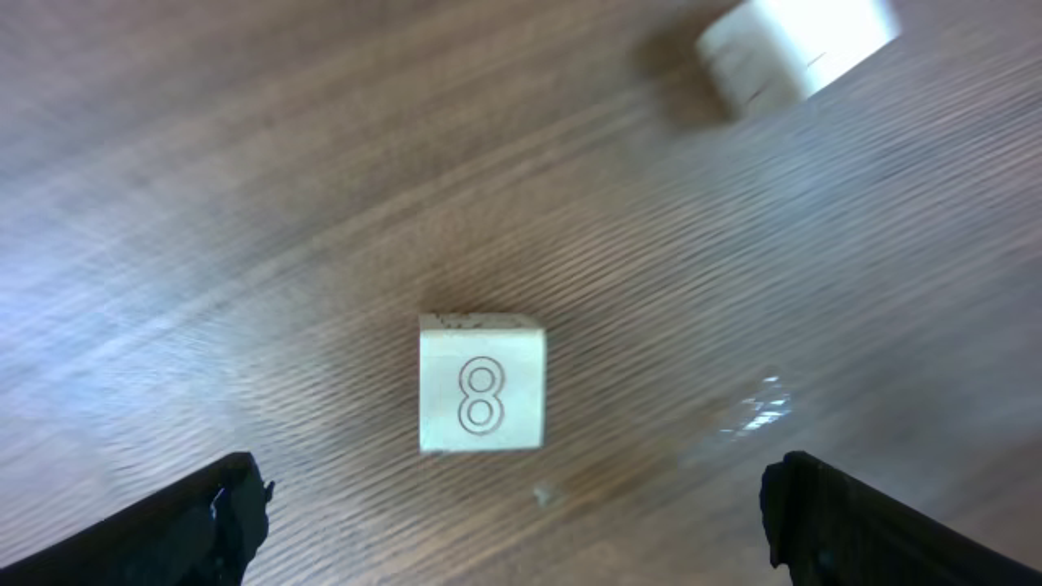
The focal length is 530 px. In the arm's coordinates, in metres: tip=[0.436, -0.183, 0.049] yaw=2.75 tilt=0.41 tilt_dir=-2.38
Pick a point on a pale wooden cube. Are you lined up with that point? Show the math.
Pale wooden cube: pixel (482, 349)
Going straight down, the gripper lands at: (493, 418)
Gap right in the picture ≈ -0.003 m
Gap up in the picture ≈ 0.017 m
Picture right, in the arm's axes = (cos(yaw), sin(yaw)) = (cos(2.75), sin(2.75)) = (-0.924, 0.382)
Picture up, in the arm's axes = (-sin(yaw), cos(yaw)) = (-0.382, -0.924)
Move = gap right × picture right + gap up × picture up = -0.003 × (-0.924, 0.382) + 0.017 × (-0.382, -0.924) = (-0.004, -0.017) m
New position = tip + move = (0.436, -0.183) + (-0.004, -0.017) = (0.432, -0.200) m
Length of the move = √((-0.004)² + (-0.017)²) = 0.017 m
Lined up (within 0.02 m)? 0.017 < 0.02, so yes
